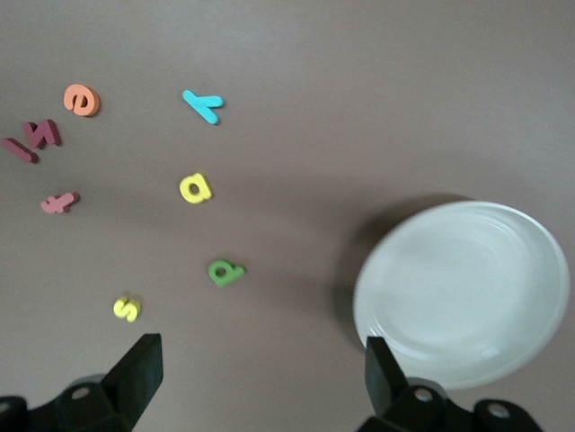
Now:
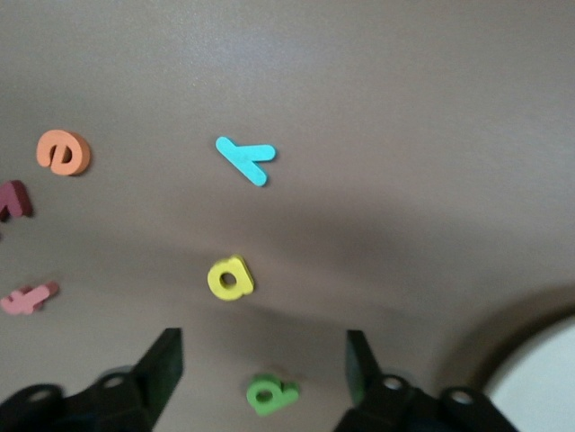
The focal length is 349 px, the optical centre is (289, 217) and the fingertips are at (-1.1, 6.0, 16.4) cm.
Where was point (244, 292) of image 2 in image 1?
[205, 198]
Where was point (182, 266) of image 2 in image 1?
[162, 180]
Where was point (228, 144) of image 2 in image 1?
[191, 95]
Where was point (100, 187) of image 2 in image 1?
[106, 125]
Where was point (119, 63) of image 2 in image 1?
[117, 39]
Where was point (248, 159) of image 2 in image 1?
[204, 106]
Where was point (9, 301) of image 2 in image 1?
[47, 203]
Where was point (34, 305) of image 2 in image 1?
[63, 207]
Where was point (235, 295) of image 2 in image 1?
[199, 200]
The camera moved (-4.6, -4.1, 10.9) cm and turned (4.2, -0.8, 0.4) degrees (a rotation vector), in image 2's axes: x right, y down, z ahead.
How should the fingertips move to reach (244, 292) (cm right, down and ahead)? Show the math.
In image 1: (205, 198)
Lens distortion: small
Corrected for the turn = (205, 198) rotated by (-4.2, 0.8, -0.4) degrees = (210, 224)
Shift in y = 224 − 292 = -68 px
Pixels from centre = 224 − 217 = 7 px
Depth = (focal length × move down − pixels from centre × move ahead) ÷ shift = (349 × (-4.1) − 7 × 10.9) ÷ (-68) = (-1430.9 − 76.3) ÷ (-68) = -1507.2 ÷ (-68) = 22.2 cm
Right of the camera = (x − centre x) × depth ÷ focal length = (244 − 289) × 22.2 ÷ 349 = -2.9 cm
Down from the camera = (y − centre y) × depth ÷ focal length = (292 − 217) × 22.2 ÷ 349 = 4.8 cm
Offset = (right, down, depth) − fingertips = (-2.9, 4.8, 22.2) − (-1.1, 6.0, 16.4) = (-1.8, -1.2, 5.8) cm
Between the fingers? no
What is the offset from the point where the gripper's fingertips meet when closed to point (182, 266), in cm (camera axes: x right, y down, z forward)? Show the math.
In image 1: (162, 180)
Lens distortion: small
Corrected for the turn = (162, 180) rotated by (-4.2, 0.8, -0.4) degrees = (168, 207)
Shift in y = 207 − 266 = -59 px
Pixels from centre = 207 − 217 = -10 px
Depth = (focal length × move down − pixels from centre × move ahead) ÷ shift = (349 × (-4.1) − (-10) × 10.9) ÷ (-59) = (-1430.9 − (-109)) ÷ (-59) = -1321.9 ÷ (-59) = 22.4 cm
Right of the camera = (x − centre x) × depth ÷ focal length = (182 − 289) × 22.4 ÷ 349 = -6.9 cm
Down from the camera = (y − centre y) × depth ÷ focal length = (266 − 217) × 22.4 ÷ 349 = 3.1 cm
Offset = (right, down, depth) − fingertips = (-6.9, 3.1, 22.4) − (-1.1, 6.0, 16.4) = (-5.8, -2.9, 6.0) cm
Between the fingers? no
